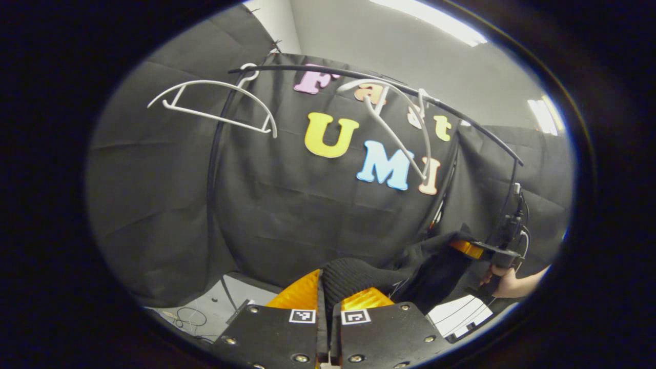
Input: what is distance of pixel [313, 201] to the camera
Use centimeters. Leave out the unit.
Output: 105.7
Input: How far is pixel [324, 170] from where the picture was taken, in centimeters? Leave out the unit.
Output: 105.1
Input: Range to pixel [227, 195], in centimeters? Leave out the unit.
Output: 100.3
Input: Please tell me the depth of pixel [319, 110] as seen from the camera. Use centimeters. Leave out the unit.
Output: 104.3
Input: Can you tell how far pixel [381, 170] is from the camera, in centimeters? Leave out the unit.
Output: 108.5
Input: How far do you reckon pixel [319, 110] is from pixel [227, 195], in centimeters? Leave out the unit.
Output: 94.3
